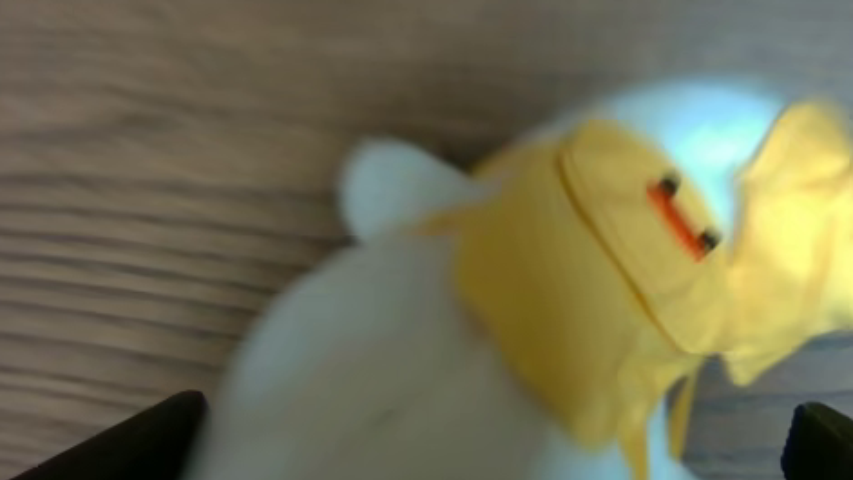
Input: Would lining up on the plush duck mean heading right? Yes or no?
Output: Yes.
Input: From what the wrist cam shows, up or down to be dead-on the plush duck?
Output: up
